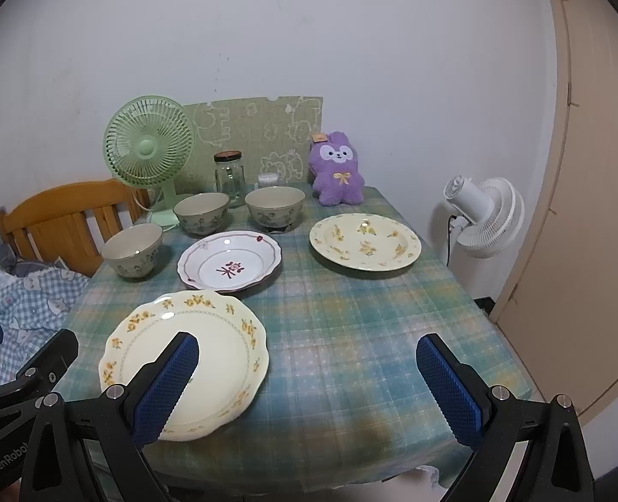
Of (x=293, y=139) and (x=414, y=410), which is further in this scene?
(x=293, y=139)

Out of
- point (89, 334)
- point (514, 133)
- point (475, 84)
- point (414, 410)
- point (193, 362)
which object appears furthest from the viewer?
point (514, 133)

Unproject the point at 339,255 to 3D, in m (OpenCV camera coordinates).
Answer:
(0.049, 0.007, 0.425)

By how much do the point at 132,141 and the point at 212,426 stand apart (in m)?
0.539

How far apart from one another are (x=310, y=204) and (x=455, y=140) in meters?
0.578

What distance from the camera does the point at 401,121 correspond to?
2.355 feet

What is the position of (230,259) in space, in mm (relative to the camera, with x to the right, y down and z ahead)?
(-139, 14, 458)

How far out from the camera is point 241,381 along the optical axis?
25.2 centimetres

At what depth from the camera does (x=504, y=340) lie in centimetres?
109.5

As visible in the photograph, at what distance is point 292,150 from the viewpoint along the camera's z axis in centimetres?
73.7

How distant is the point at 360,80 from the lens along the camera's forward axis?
640 millimetres

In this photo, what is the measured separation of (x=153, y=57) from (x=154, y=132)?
0.339 metres

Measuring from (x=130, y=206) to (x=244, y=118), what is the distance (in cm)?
45.2

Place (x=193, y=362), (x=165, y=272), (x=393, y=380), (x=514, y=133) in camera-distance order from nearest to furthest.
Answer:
(x=193, y=362), (x=393, y=380), (x=165, y=272), (x=514, y=133)

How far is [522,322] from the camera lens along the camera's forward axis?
3.267 feet

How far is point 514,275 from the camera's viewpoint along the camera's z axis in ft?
3.483

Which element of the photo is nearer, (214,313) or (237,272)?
(214,313)

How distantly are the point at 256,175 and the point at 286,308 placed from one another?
516mm

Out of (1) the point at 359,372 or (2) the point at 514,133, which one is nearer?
(1) the point at 359,372

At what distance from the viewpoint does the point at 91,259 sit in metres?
0.778

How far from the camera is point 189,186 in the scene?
0.745m

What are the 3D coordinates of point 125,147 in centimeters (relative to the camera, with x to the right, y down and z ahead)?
(-38.8, -22.5, 43.2)

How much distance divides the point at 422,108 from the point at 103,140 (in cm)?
87.2
